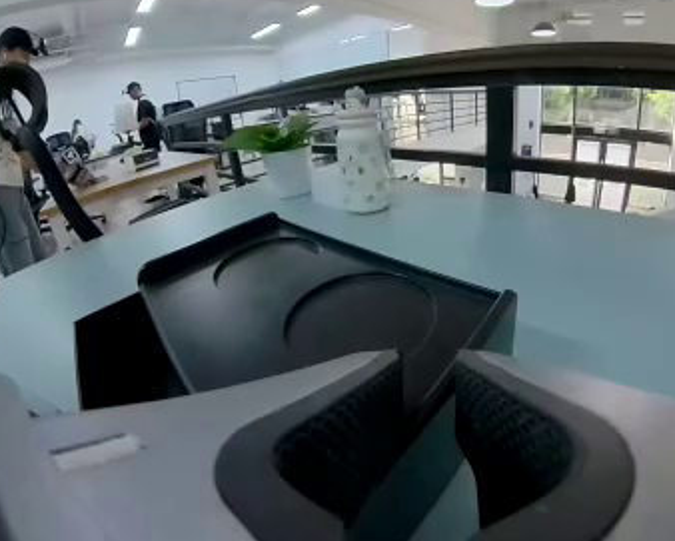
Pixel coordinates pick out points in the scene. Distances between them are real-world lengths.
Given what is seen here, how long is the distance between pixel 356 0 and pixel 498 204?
4.127 meters

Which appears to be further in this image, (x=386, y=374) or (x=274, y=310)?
(x=274, y=310)

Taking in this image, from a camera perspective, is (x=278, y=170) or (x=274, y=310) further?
(x=278, y=170)

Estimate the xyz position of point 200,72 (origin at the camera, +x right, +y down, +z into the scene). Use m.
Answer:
(-2.474, -3.097, 4.347)

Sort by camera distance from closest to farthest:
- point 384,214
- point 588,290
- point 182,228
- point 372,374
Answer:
1. point 372,374
2. point 588,290
3. point 384,214
4. point 182,228

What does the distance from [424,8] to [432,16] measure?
23.3 centimetres

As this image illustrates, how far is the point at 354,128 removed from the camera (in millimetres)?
419

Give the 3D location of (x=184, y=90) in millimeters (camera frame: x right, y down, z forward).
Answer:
(-2685, -2759, 4371)

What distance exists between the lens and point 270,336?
0.172m

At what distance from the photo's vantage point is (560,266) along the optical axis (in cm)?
26.8

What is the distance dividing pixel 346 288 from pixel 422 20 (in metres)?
5.416

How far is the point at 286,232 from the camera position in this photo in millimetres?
288

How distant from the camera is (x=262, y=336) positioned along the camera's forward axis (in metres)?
0.173

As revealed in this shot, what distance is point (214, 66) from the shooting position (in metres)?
4.402

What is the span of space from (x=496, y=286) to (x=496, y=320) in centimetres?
15.5

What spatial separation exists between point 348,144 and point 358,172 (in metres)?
0.046

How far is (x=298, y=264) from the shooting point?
23.3 cm

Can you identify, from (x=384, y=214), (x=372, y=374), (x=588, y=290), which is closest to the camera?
(x=372, y=374)

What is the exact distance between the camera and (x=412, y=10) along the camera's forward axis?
11.153 feet

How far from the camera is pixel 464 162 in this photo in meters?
0.609

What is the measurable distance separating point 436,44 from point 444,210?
539.8cm

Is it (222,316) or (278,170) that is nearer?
(222,316)

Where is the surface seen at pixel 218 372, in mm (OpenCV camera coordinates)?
(-60, 52, 156)
